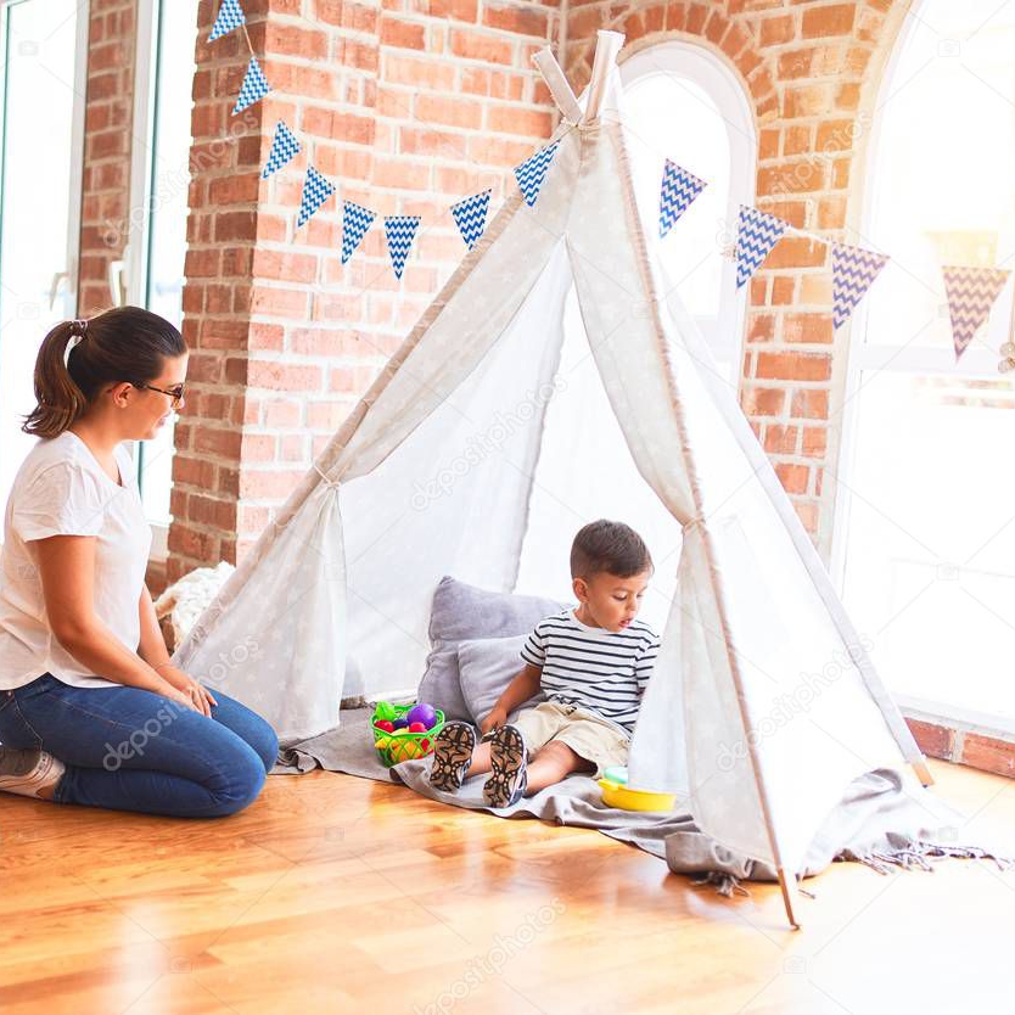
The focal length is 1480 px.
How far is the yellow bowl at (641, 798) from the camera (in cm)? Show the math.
Endpoints: (599, 787), (675, 806)
Real span ≈ 15.5 cm
Apparent span = sqrt((675 - 599)^2 + (806 - 787)^2) = 78 px
Distance = focal length * real span / apparent span = 1480 * 15.5 / 78 = 294.1 cm
